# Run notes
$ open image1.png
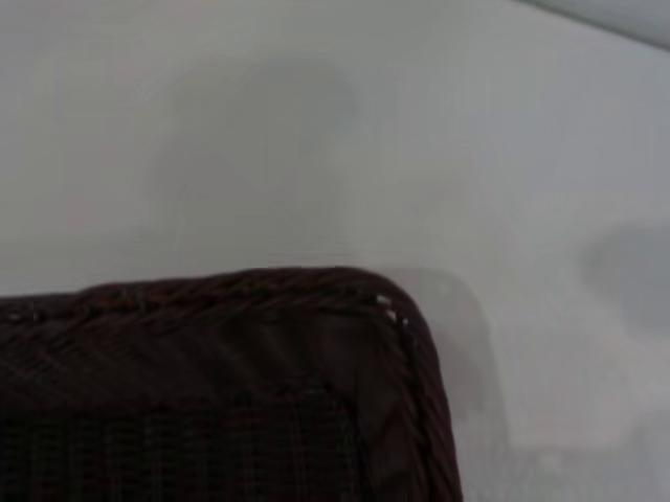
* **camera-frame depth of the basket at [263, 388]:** 322 millimetres
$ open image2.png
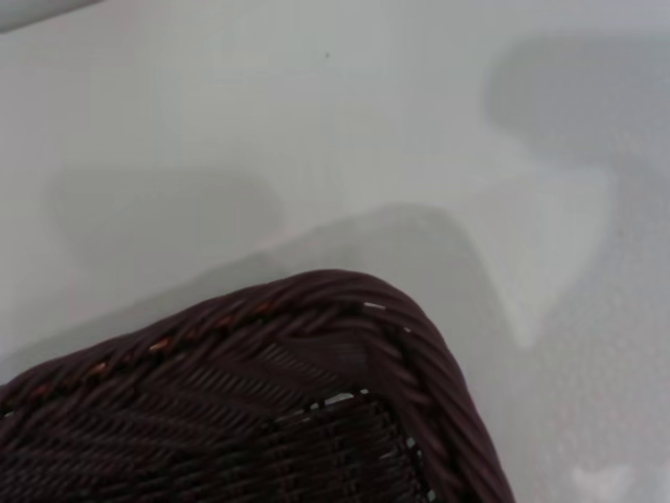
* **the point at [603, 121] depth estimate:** 285 millimetres
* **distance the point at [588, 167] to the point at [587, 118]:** 23 millimetres
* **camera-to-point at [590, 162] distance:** 282 millimetres
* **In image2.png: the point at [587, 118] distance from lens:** 286 millimetres
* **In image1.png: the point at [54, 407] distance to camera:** 321 millimetres
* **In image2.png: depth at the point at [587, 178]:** 281 millimetres
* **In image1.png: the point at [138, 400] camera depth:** 323 millimetres
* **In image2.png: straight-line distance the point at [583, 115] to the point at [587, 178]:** 29 millimetres
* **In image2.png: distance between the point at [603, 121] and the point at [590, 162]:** 20 millimetres
